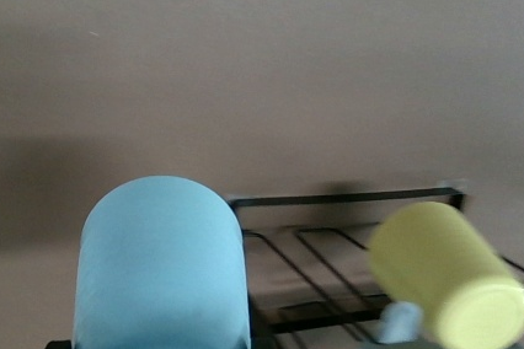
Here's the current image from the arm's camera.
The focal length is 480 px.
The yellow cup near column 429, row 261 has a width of 5.7 cm.
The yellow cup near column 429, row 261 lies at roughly 29.1 cm from the camera.
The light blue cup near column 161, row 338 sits 13.1 cm from the camera.
